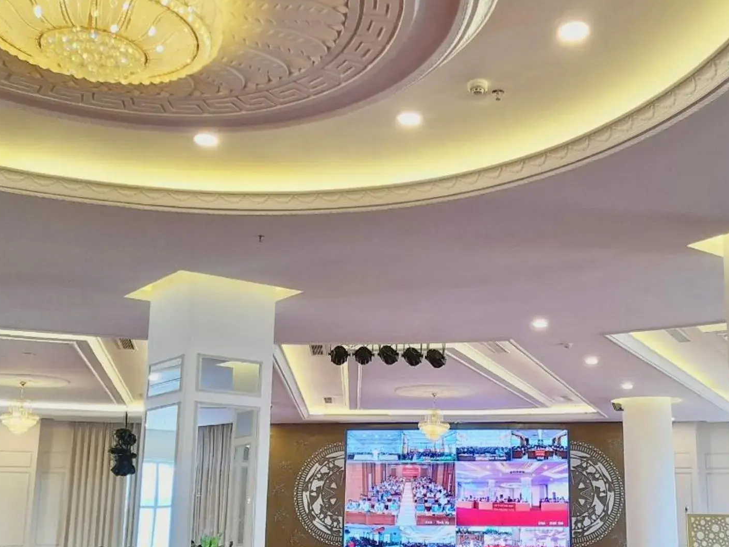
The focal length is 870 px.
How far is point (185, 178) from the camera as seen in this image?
21.1 ft

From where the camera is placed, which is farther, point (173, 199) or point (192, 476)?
point (192, 476)

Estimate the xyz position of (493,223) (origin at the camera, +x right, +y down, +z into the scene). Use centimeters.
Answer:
(94, -36, 628)

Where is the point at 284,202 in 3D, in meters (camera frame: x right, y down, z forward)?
(-0.55, -0.49, 6.22)

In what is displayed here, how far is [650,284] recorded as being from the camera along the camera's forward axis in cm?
787

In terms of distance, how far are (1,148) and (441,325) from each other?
205 inches

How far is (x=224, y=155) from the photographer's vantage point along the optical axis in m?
6.12

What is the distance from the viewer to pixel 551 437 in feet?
59.1

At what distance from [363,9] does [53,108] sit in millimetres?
2079

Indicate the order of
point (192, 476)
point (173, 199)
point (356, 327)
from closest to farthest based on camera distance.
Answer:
point (173, 199)
point (192, 476)
point (356, 327)

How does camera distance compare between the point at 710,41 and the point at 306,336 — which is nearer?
the point at 710,41

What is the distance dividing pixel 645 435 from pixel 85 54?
501 inches

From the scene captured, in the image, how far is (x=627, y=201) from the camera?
18.6ft

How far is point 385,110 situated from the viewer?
210 inches

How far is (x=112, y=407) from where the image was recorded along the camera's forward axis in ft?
58.1

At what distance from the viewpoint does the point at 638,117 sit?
15.3ft

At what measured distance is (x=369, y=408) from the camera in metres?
18.5

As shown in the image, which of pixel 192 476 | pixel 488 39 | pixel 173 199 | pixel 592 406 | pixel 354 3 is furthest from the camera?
pixel 592 406

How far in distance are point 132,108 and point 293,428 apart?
15191mm

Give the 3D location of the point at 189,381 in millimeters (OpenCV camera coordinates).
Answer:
(-1474, 925, 7505)

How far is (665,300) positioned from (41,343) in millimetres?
8390

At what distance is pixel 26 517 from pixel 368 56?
54.0ft

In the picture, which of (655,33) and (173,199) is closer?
(655,33)
